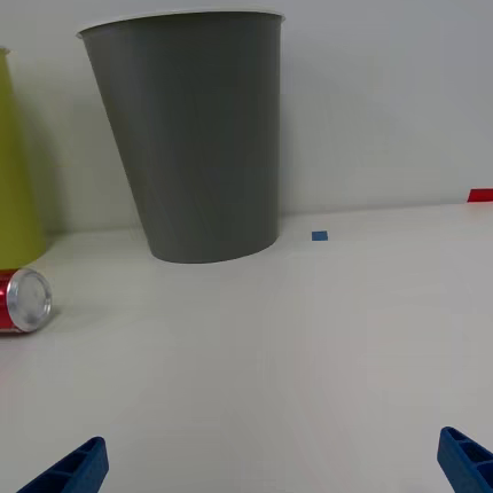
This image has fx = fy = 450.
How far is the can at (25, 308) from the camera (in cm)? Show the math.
Real size ~ 5.0 cm
Edge pixels: (25, 268), (25, 331)
Size in pixels = 331 - 268 = 63 px
Distance = focal length * real size / size in pixels = 450 * 5.0 / 63 = 35.7 cm
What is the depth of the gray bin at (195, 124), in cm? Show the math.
Real size ~ 23.0 cm
Edge pixels: (181, 13), (181, 261)
Size in pixels = 261 - 13 = 248 px
Distance = focal length * real size / size in pixels = 450 * 23.0 / 248 = 41.7 cm
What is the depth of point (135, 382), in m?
0.295
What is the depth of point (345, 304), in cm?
37.3
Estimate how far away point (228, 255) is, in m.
0.490
